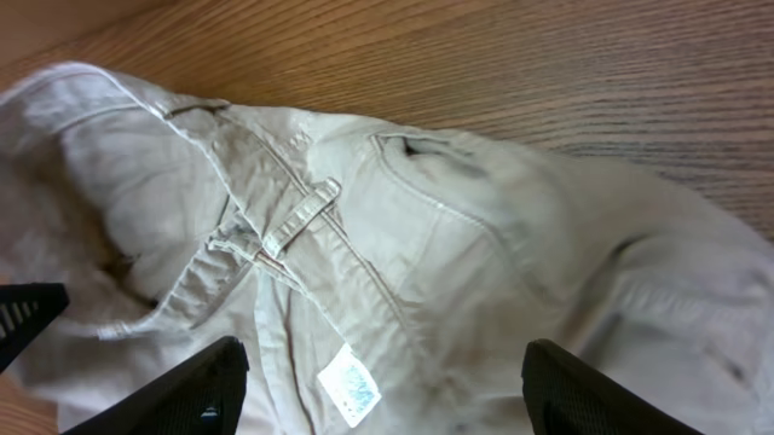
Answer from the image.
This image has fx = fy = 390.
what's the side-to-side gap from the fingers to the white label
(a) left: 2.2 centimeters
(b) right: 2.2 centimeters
a
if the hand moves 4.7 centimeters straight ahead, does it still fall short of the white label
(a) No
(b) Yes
b
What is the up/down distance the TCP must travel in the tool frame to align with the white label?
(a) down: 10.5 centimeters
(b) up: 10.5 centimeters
a
